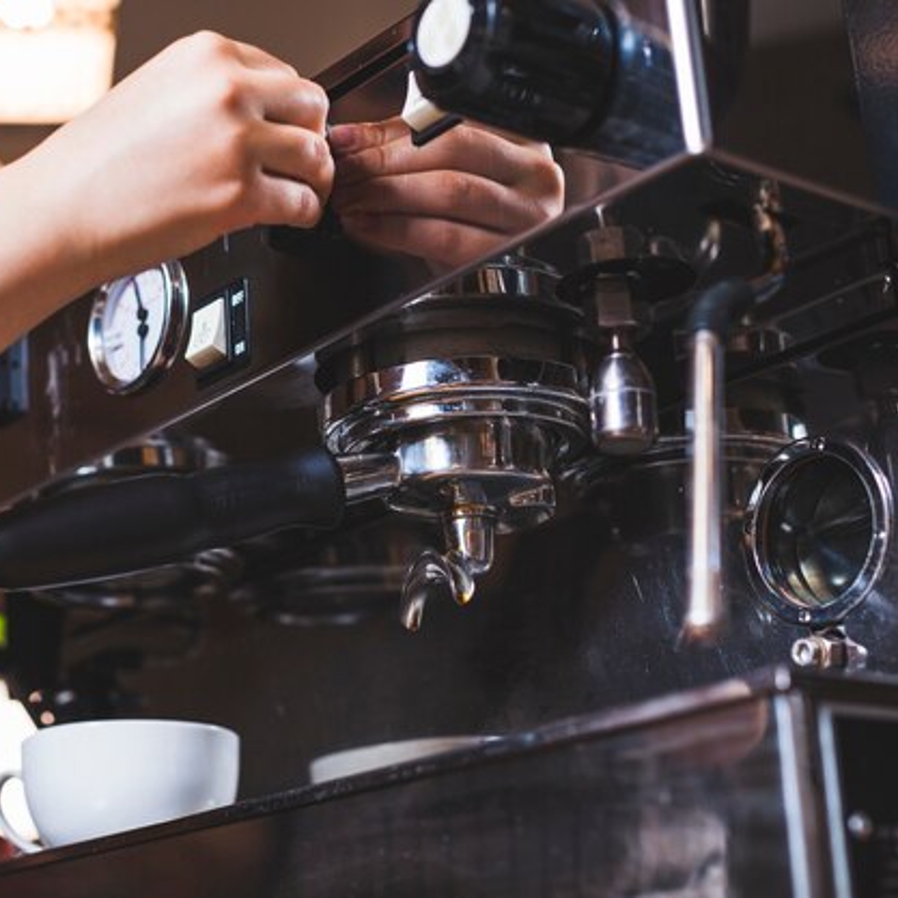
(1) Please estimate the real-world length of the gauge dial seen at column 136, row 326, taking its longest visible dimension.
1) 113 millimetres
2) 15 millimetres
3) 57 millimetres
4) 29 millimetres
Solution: 3
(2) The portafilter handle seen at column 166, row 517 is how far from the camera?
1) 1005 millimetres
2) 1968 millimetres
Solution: 1
